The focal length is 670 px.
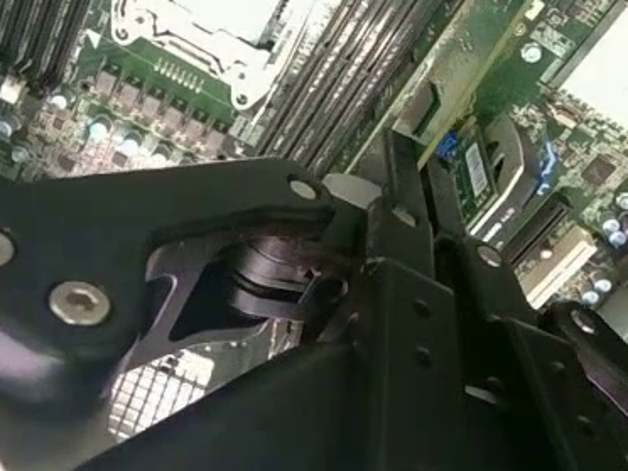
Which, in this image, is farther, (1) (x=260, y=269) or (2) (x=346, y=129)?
(2) (x=346, y=129)

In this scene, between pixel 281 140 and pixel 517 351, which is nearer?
pixel 517 351

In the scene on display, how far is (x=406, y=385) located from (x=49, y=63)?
0.861ft

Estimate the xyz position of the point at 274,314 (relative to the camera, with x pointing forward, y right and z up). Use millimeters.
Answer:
(110, -6, -13)

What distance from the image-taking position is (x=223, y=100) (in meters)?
0.30

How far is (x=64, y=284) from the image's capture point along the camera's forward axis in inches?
2.93

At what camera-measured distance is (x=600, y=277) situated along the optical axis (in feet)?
1.06

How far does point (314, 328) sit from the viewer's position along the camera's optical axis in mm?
113

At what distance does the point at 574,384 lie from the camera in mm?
90

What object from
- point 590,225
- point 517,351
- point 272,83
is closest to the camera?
point 517,351

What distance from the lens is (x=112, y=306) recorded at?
0.245 ft

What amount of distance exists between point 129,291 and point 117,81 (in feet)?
0.78

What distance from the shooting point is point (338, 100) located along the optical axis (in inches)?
11.34

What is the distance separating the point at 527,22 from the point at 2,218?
0.24 meters

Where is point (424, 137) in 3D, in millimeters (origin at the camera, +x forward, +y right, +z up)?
(157, 26, 23)

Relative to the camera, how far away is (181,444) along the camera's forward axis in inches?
2.63

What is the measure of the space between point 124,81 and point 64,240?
0.756ft
